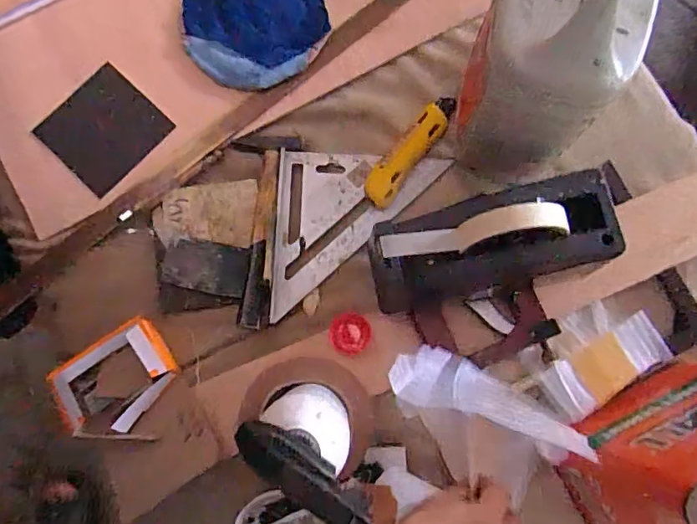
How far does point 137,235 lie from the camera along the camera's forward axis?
54.1cm

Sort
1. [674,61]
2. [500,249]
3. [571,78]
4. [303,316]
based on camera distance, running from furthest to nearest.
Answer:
[674,61] → [303,316] → [500,249] → [571,78]

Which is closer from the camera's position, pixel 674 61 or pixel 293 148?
pixel 293 148

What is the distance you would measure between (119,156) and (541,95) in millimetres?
427

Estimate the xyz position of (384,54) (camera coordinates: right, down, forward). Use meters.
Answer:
(0.039, -0.229, 0.582)

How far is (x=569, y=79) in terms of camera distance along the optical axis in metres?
0.354

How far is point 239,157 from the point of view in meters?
0.556

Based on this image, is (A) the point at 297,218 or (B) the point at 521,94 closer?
(B) the point at 521,94

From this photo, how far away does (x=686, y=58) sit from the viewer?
1348 mm

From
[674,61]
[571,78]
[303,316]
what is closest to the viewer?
[571,78]

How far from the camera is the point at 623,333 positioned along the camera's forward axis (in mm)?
481

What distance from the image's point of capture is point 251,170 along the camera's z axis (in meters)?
0.552

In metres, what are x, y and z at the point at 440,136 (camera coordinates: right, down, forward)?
(0.098, -0.134, 0.562)

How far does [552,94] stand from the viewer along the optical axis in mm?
373

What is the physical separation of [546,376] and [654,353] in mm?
100

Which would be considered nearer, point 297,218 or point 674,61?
point 297,218

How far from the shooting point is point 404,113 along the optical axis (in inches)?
22.29

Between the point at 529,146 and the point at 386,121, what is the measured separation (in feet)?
0.550

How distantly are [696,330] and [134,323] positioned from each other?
548mm

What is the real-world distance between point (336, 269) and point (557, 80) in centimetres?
26.9

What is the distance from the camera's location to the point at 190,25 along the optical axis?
0.573 metres

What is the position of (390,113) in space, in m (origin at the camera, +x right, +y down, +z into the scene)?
(0.046, -0.161, 0.568)

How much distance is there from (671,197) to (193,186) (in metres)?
0.493
